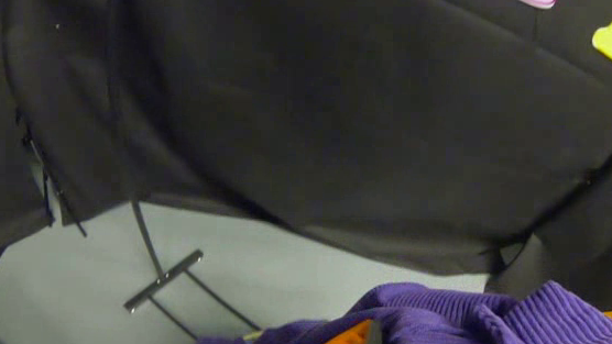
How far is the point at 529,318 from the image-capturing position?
0.11 metres

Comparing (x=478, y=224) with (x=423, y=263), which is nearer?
(x=478, y=224)

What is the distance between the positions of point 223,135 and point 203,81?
152mm

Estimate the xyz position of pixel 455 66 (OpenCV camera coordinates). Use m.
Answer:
(0.273, -0.228, 0.590)

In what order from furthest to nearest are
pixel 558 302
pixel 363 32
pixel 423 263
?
pixel 423 263 > pixel 363 32 > pixel 558 302

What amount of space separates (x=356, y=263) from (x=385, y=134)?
1.433 feet

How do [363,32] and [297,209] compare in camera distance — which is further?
[297,209]

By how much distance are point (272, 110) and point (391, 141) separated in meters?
0.26

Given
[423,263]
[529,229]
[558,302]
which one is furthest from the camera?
[423,263]

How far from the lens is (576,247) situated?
0.75 m

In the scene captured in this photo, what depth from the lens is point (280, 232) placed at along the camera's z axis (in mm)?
977

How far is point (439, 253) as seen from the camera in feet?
3.14

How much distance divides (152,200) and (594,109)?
1167 millimetres

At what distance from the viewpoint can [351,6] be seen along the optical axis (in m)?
0.56

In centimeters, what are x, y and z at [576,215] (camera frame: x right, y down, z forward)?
(72.6, 14.8, 74.7)

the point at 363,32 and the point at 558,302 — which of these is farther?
the point at 363,32

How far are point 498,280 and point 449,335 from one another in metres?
1.09

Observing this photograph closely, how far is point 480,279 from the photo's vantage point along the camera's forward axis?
1.00m

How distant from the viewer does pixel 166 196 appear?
0.94 meters

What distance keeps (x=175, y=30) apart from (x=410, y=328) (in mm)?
715

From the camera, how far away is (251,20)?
0.60m

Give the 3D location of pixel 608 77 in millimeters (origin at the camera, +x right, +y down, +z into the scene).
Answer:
(626, -233, 516)

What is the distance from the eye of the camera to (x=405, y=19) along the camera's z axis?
0.56 meters
